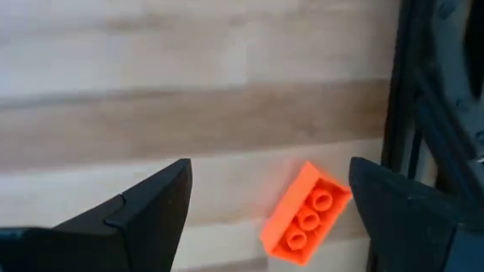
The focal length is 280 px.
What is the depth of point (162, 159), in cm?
17.6
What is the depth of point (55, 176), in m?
0.165
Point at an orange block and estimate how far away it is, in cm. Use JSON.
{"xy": [311, 206], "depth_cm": 18.8}
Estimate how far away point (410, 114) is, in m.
0.182
